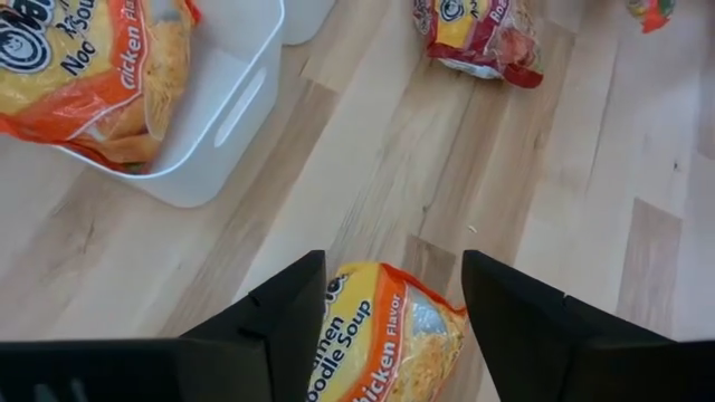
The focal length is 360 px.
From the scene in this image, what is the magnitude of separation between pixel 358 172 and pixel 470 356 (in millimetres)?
153

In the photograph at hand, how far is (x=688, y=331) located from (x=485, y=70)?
260mm

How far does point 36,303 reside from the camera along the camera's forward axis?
0.216 m

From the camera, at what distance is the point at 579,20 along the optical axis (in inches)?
14.44

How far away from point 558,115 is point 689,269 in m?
0.167

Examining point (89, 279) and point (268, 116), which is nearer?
point (89, 279)

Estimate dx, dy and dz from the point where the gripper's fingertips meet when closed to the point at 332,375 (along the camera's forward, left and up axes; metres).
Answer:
(0.081, 0.025, -0.071)

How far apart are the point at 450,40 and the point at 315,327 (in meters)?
0.263

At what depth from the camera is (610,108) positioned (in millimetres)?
337

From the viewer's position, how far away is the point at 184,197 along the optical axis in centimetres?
22.3

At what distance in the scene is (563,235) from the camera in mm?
288

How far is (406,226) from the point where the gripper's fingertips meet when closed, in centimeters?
16.1

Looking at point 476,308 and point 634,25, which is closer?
point 476,308

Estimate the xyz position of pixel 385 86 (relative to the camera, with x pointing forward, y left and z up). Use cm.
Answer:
(30.5, -2.1, 9.9)

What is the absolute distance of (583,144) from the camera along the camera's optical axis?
12.57 inches

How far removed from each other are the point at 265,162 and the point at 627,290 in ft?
0.976

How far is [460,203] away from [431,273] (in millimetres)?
60

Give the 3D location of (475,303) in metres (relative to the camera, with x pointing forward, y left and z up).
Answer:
(0.094, -0.030, -0.026)

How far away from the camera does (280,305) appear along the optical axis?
70mm

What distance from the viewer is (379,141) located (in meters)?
0.288

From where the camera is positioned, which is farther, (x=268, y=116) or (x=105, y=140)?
(x=268, y=116)

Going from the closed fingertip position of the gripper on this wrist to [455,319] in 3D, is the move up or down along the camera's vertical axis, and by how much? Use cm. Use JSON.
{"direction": "down", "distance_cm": 5.4}

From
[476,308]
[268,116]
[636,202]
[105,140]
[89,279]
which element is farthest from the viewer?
[636,202]

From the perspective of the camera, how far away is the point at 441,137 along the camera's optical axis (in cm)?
29.8

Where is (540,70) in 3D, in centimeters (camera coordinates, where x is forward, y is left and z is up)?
(30.0, -14.9, 11.1)

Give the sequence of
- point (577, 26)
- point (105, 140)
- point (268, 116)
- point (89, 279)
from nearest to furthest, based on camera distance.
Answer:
point (105, 140) < point (89, 279) < point (268, 116) < point (577, 26)

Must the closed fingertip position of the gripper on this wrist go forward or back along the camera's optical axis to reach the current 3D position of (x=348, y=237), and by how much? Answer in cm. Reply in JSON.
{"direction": "forward", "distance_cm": 15.0}
